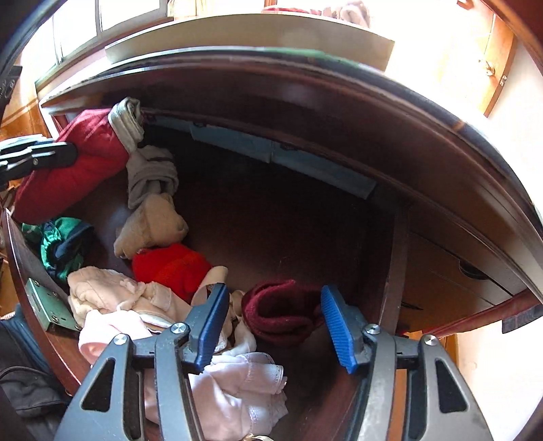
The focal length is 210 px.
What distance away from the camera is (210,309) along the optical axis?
95mm

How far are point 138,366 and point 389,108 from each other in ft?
0.530

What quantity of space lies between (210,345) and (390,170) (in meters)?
0.140

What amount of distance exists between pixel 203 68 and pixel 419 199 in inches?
6.50

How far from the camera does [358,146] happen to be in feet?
0.356

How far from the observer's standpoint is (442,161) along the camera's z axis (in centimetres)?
8.0

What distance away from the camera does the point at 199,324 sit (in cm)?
8.3

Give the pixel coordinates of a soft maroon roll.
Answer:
(282, 310)

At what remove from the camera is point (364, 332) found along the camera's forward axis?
0.077 meters

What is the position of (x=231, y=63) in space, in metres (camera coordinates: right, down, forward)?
(-0.023, -0.095, 0.084)

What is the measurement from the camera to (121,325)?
96 mm

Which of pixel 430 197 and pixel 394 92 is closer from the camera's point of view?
pixel 394 92

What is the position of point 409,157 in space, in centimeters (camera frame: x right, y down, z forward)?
(7.7, -4.4, 9.4)

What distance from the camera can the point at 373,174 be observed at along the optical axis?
0.398ft

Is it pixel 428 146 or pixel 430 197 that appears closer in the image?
pixel 428 146

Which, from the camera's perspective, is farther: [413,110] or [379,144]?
[379,144]

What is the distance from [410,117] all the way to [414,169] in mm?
38

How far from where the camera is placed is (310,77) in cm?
7.9
